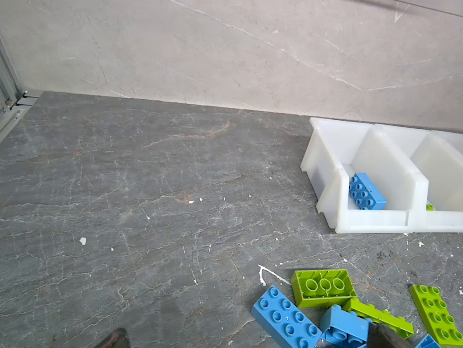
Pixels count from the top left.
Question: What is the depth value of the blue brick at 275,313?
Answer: approx. 24 centimetres

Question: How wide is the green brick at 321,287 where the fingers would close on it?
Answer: approx. 4 centimetres

